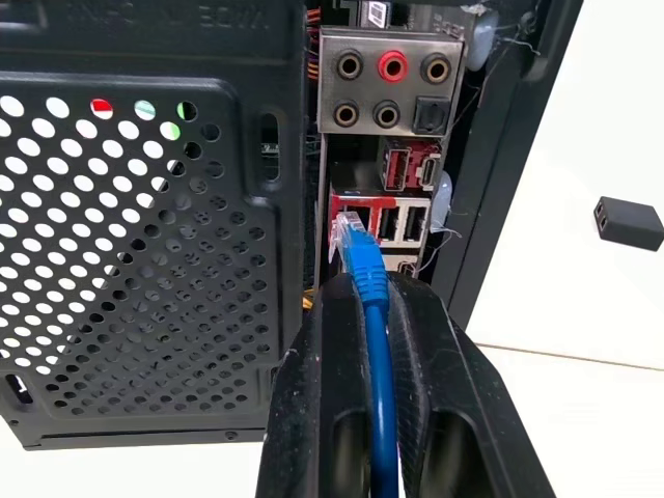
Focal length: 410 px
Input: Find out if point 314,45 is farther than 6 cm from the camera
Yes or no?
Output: yes
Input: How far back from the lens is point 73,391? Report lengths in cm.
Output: Somewhere near 16.6 cm.
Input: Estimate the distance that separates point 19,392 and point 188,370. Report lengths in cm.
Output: They're about 7.3 cm apart.
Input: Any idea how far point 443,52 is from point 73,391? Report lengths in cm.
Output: About 18.3 cm.
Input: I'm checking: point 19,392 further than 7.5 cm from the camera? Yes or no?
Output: yes
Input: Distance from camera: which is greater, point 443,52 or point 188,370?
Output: Point 188,370, I'd say.
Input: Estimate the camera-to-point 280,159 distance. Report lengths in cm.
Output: The depth is 12.0 cm.
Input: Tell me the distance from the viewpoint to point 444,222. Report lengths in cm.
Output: I'd say 13.8 cm.
